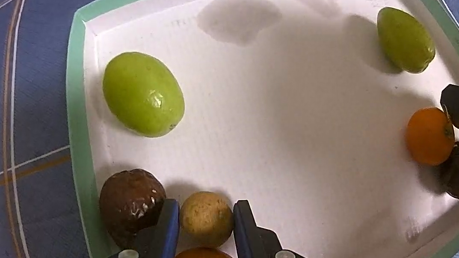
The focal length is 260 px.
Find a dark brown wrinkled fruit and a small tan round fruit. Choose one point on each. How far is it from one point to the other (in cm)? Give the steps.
Dark brown wrinkled fruit: pixel (130, 204), depth ≈ 11.4 cm
Small tan round fruit: pixel (206, 219), depth ≈ 10.9 cm
Offset in the image plane ≈ 3.5 cm
Depth offset = 11.4 − 10.9 = 0.5 cm
Straight-line distance = √(offset in the image plane² + depth offset²) = √(3.5² + 0.5²) = 3.5 cm
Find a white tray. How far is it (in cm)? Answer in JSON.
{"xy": [79, 76], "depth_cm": 15.2}
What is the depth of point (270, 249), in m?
0.082
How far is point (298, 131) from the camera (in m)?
0.145
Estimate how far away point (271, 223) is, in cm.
13.2
